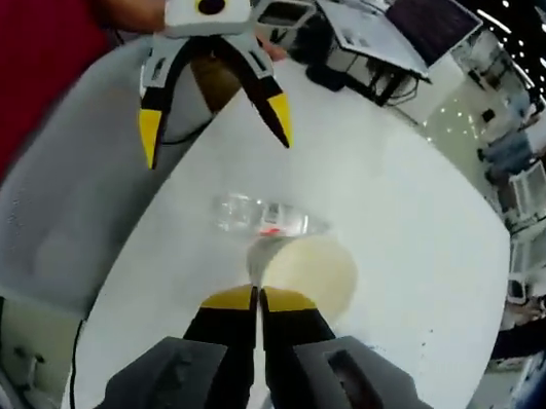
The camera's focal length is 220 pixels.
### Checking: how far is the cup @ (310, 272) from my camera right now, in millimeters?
137mm

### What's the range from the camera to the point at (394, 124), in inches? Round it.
19in

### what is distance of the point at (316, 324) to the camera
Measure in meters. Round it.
0.08m

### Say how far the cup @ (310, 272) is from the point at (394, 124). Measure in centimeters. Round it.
51cm

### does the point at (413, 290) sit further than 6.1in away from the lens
Yes

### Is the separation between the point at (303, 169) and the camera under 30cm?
No

